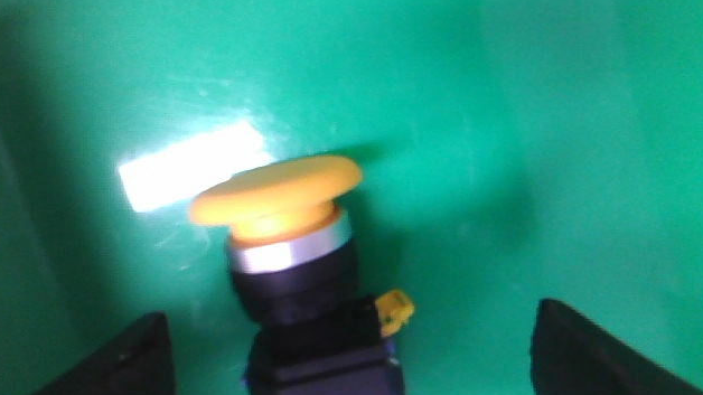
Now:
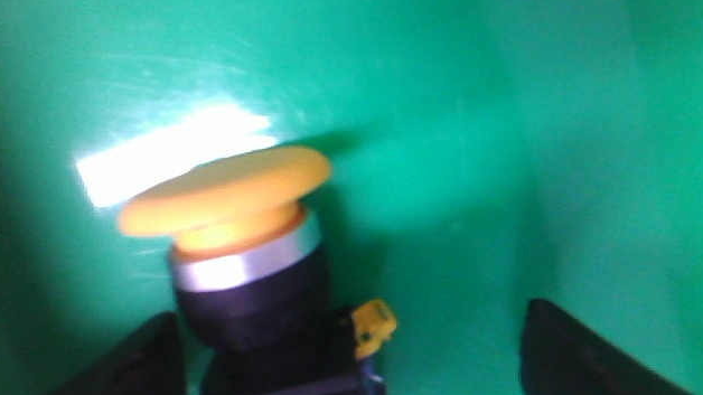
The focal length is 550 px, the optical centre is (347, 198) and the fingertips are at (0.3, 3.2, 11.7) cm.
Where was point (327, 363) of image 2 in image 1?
[357, 337]
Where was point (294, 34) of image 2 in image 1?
[326, 60]
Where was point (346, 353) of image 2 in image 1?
[373, 330]
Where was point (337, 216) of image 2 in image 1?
[363, 215]
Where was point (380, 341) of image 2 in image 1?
[400, 323]
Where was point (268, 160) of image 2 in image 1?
[310, 165]
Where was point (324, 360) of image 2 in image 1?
[354, 335]
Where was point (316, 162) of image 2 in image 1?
[349, 168]
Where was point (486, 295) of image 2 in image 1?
[491, 287]
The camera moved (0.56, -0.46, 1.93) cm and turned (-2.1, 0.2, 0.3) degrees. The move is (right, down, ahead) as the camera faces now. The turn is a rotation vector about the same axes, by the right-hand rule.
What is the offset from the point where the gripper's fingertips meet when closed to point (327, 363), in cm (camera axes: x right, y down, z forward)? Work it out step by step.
Same point in image 1: (357, 337)
Lens distortion: small
Without the rotation = (357, 337) rotated by (2.1, -0.2, -0.3) degrees = (356, 316)
Parallax in y = 316 - 363 = -47 px
Pixels from centre = 316 - 198 = 118 px
Depth = (focal length · move down - pixels from centre · move ahead) / parallax = (550 · (-0.46) - 118 · 1.93) / (-47) = (-253 - 227.74) / (-47) = -480.74 / (-47) = 10.2 cm
Right of the camera = (x - centre x) · depth / focal length = (327 - 347) · 10.2 / 550 = -0.4 cm
Down from the camera = (y - centre y) · depth / focal length = (363 - 198) · 10.2 / 550 = 3.1 cm
Offset = (right, down, depth) - fingertips = (-0.4, 3.1, 10.2) - (0.3, 3.2, 11.7) = (-0.7, -0.1, -1.5) cm
Between the fingers? yes
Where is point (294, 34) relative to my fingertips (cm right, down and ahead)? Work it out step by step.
Same point in image 1: (326, 60)
Lens distortion: small
Without the rotation = (326, 60) rotated by (2.1, -0.2, -0.3) degrees = (323, 38)
Parallax in x = 323 - 294 = 29 px
Pixels from centre = 323 - 347 = -24 px
Depth = (focal length · move right - pixels from centre · move ahead) / parallax = (550 · 0.56 - (-24) · 1.93) / 29 = (308 - (-46.32)) / 29 = 354.32 / 29 = 12.2 cm
Right of the camera = (x - centre x) · depth / focal length = (294 - 347) · 12.2 / 550 = -1.2 cm
Down from the camera = (y - centre y) · depth / focal length = (34 - 198) · 12.2 / 550 = -3.6 cm
Offset = (right, down, depth) - fingertips = (-1.2, -3.6, 12.2) - (0.3, 3.2, 11.7) = (-1.5, -6.8, 0.5) cm
Between the fingers? no
